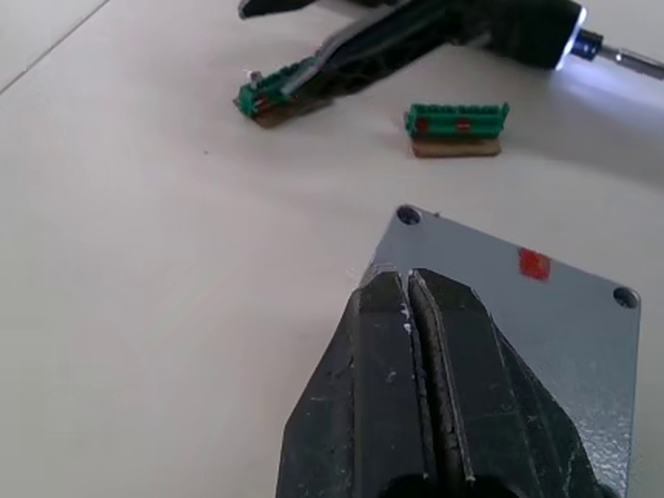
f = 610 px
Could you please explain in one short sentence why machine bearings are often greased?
Grease reduces friction and wear between the moving parts.
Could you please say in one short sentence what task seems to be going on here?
A robot seems to be handling small green parts on a pale work surface.
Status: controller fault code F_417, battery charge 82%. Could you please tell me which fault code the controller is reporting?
Fault code F_417
Estimate how far the spot at (392, 289) lies from the spot at (516, 26) in the physical scene.
25.0 cm
what is distance of the spot at (563, 366) to the camera
14.6 cm
the spot located at (532, 313) further from lens than the spot at (516, 26)
Yes or no?
no
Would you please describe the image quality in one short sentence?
The image is somewhat soft and grainy, with a bright glow near the upper right.
Now find how far the spot located at (532, 313) is from the spot at (563, 366).
1.6 cm
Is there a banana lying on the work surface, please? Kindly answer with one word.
No
